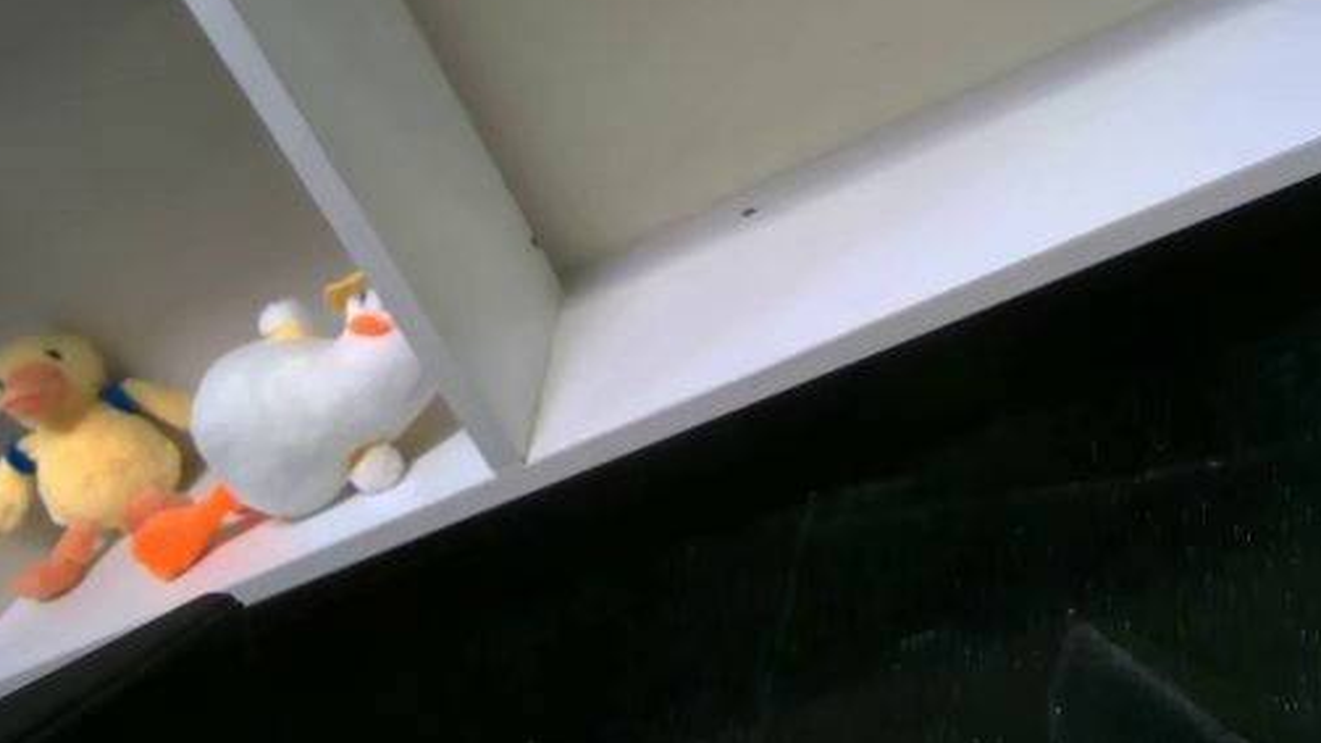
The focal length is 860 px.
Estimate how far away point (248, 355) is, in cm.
36.9
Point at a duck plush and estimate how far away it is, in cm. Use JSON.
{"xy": [95, 455], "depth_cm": 45.3}
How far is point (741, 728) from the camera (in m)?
0.30
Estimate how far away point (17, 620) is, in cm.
43.0
